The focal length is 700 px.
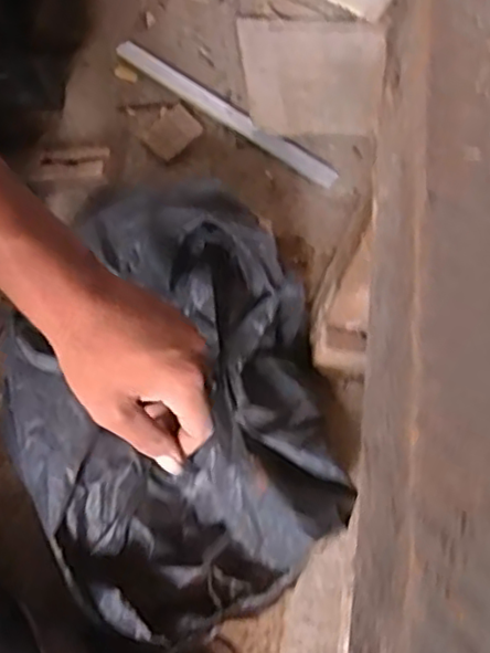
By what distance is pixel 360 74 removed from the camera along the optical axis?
67.2 centimetres

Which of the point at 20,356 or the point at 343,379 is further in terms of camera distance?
the point at 343,379

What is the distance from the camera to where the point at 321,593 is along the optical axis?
0.479 meters

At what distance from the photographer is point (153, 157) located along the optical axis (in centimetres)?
62.5

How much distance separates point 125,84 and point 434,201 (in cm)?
53.1

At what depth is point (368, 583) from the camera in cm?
19.4

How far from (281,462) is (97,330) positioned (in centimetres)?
16.1

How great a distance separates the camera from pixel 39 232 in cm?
37.1

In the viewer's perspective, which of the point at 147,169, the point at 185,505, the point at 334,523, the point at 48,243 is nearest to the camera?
the point at 48,243

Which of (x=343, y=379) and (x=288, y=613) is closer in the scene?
(x=288, y=613)

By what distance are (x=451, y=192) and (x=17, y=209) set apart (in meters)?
0.247

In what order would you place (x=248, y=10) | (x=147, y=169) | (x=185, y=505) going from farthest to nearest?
(x=248, y=10), (x=147, y=169), (x=185, y=505)

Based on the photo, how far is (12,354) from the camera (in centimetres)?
47.9

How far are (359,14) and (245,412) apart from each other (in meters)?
0.474

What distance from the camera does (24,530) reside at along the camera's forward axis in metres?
0.502

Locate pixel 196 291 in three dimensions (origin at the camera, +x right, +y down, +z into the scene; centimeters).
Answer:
(-3.8, -2.8, 55.2)

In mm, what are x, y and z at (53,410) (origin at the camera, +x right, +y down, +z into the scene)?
(-133, 58, 478)

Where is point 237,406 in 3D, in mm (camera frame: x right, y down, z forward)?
(-5, 53, 465)

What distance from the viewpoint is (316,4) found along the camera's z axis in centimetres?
72.5

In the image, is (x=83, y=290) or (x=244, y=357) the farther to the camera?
(x=244, y=357)

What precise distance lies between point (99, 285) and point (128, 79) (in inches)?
13.55

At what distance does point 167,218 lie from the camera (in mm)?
491

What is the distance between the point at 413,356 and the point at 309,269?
1.460 feet
